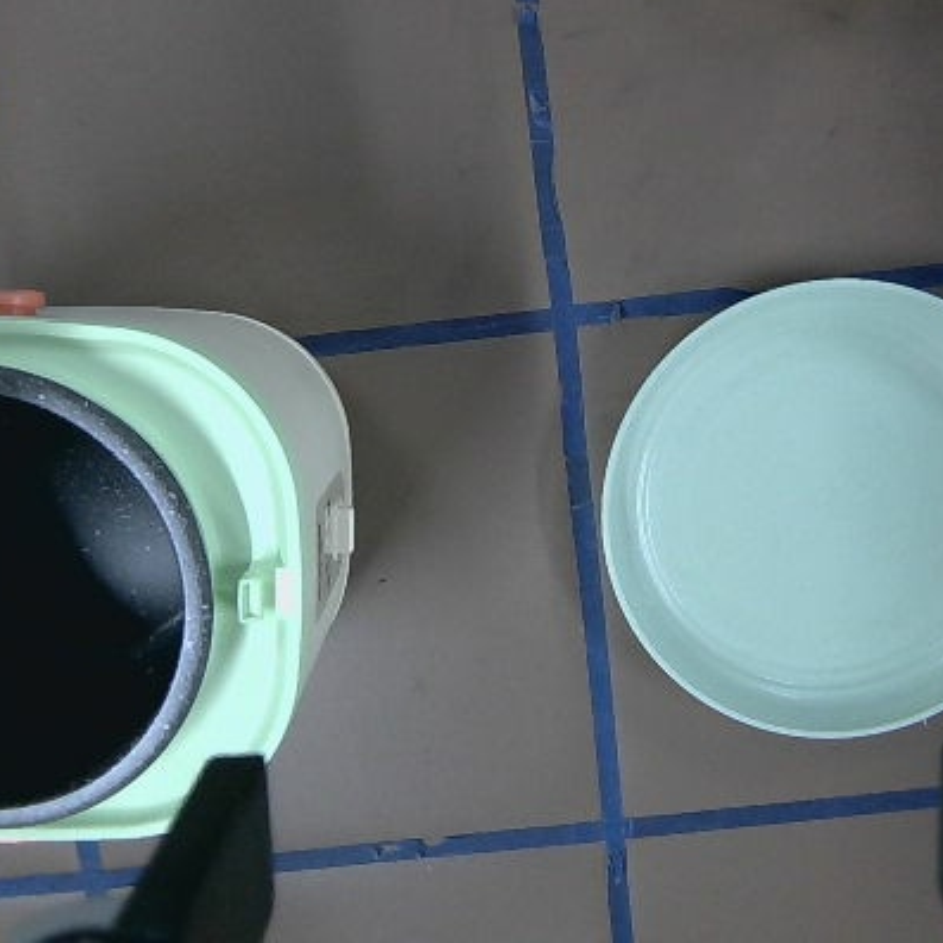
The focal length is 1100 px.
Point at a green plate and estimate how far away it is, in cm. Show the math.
Location: (834, 514)
Edges: (837, 281), (837, 735)
Apparent span = 735 - 281 = 454 px
True span ~ 20.1 cm
Depth = focal length * true span / apparent span = 1100 * 20.1 / 454 = 48.7 cm
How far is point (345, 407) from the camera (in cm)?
49.0
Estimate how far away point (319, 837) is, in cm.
51.3
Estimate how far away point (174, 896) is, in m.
0.112
